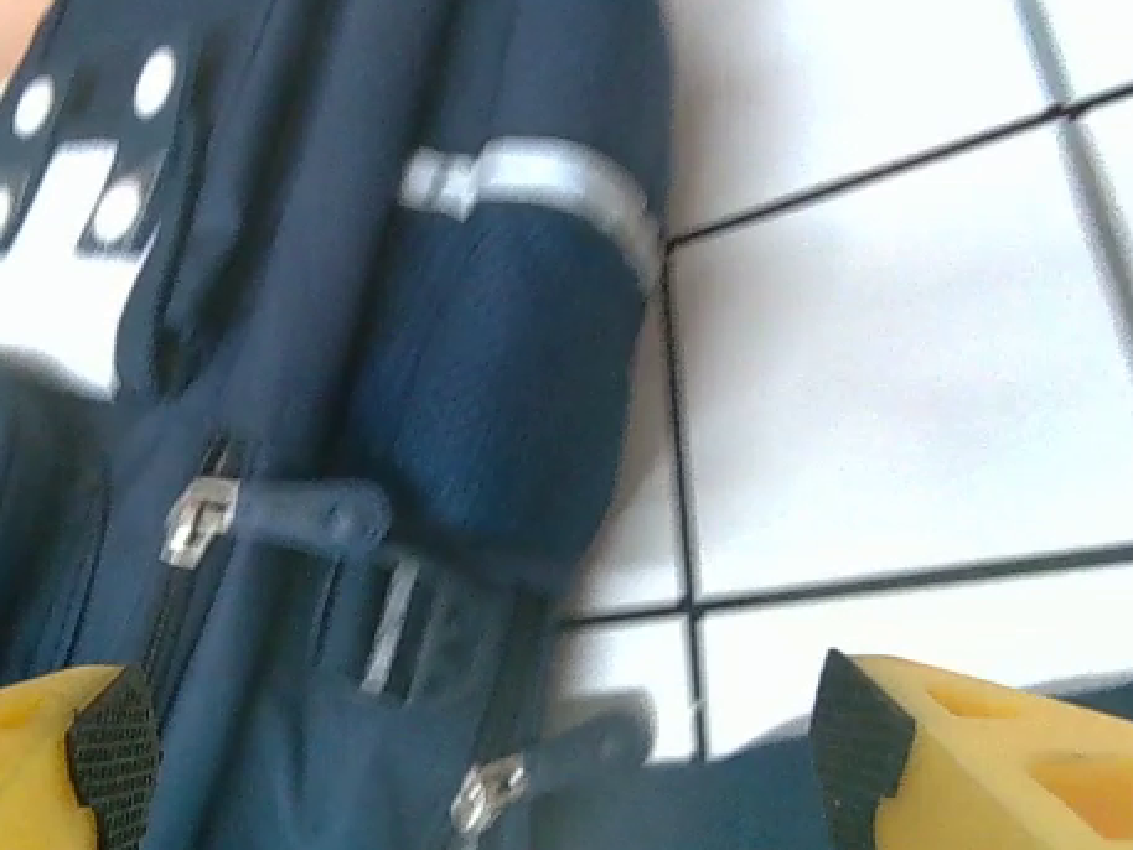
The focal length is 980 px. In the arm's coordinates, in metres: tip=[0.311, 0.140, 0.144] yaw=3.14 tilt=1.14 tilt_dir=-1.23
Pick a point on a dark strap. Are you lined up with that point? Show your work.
Dark strap: pixel (740, 814)
Where the gripper would land if it went straight down: (895, 832)
Gap right in the picture ≈ -0.029 m
Gap up in the picture ≈ 0.006 m
Picture right, in the arm's axes = (cos(yaw), sin(yaw)) = (cos(3.14), sin(3.14)) = (-1.000, 0.002)
Picture up, in the arm's axes = (-sin(yaw), cos(yaw)) = (-0.002, -1.000)
Move = gap right * picture right + gap up * picture up = -0.029 * (-1.000, 0.002) + 0.006 * (-0.002, -1.000) = (0.029, -0.006) m
Target = tip + move = (0.311, 0.140) + (0.029, -0.006) = (0.340, 0.134) m
Length of the move = sqrt(0.029^2 + (-0.006)^2) = 0.030 m
Lined up (within 0.02 m)? 0.030 >= 0.02, so no
